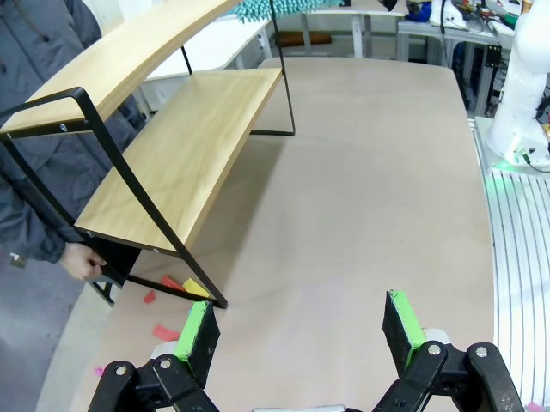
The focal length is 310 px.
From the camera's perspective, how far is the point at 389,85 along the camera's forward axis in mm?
747

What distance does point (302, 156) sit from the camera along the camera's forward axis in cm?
61.9

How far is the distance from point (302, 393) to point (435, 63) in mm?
2564

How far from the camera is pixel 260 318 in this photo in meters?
0.425

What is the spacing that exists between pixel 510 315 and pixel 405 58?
173.9cm

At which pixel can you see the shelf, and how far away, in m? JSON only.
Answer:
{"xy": [181, 154], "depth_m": 0.425}

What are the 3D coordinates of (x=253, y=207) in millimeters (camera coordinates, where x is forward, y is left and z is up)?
(558, 43, 7)

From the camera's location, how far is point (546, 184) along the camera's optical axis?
2.058 ft

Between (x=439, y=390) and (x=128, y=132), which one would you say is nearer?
(x=439, y=390)

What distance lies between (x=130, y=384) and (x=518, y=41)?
32.71 inches

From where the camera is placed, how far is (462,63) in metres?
2.016

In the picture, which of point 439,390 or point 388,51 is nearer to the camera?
point 439,390

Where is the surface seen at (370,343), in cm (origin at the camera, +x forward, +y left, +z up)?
(37.6, -12.3, -17.6)

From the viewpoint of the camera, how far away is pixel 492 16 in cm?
147.8

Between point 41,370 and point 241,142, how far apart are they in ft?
6.099

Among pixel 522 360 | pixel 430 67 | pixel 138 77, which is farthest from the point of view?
pixel 430 67

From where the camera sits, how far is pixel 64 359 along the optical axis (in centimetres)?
129.6

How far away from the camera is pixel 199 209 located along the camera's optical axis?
1.163 feet
